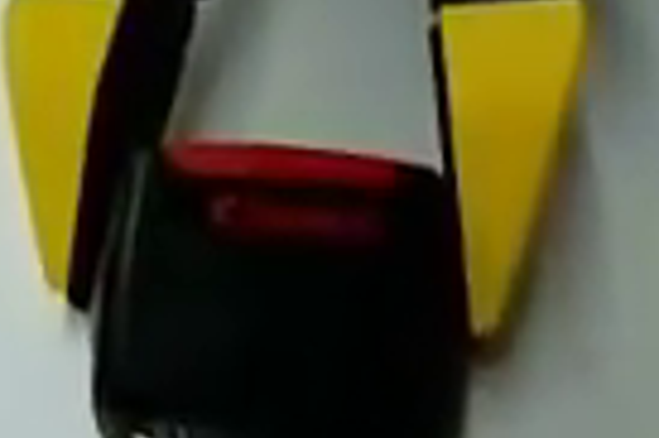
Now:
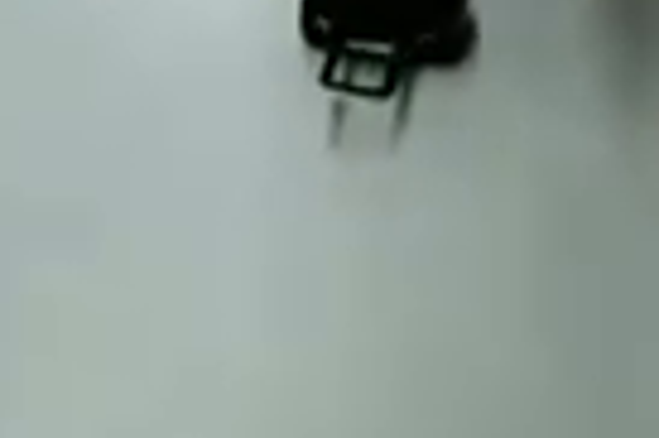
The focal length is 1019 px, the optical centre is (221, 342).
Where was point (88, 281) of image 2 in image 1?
out of view
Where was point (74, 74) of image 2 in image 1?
out of view
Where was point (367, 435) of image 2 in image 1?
out of view
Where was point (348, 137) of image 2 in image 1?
out of view
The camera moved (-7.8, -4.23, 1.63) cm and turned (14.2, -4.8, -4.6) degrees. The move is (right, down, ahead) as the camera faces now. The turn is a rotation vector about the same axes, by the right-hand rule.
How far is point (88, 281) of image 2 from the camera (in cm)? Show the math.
Same point in image 1: out of view, so can't triangulate
Depth by eye ≈ 22.8 cm
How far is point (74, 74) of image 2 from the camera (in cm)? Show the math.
Same point in image 1: out of view, so can't triangulate
Depth by eye ≈ 28.9 cm
